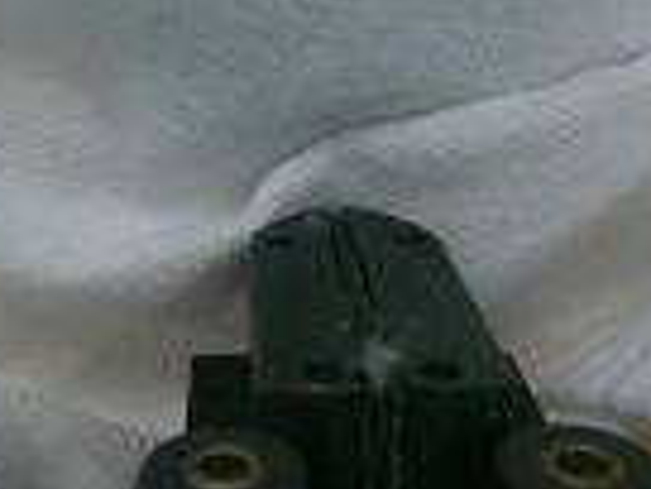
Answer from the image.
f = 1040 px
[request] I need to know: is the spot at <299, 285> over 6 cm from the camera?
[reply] Yes
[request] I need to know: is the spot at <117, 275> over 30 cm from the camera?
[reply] No
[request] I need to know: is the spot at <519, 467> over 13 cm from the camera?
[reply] No
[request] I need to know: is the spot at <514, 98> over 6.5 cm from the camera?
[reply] Yes
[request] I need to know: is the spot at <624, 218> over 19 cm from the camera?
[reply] No
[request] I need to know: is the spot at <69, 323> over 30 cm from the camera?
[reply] No
